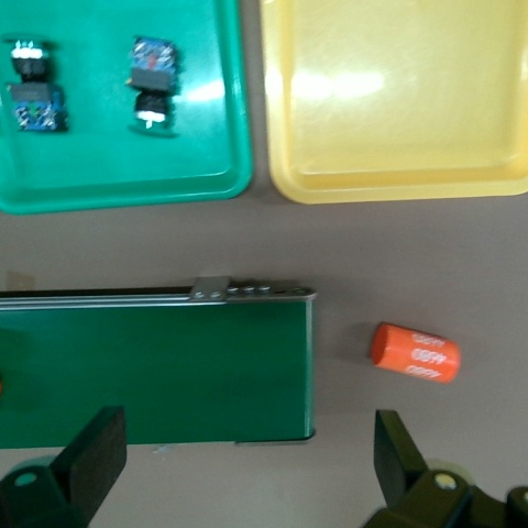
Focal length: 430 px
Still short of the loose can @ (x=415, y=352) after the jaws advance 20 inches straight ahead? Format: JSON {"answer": false}
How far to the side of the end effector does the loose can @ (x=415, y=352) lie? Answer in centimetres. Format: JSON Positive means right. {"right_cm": 15.0}
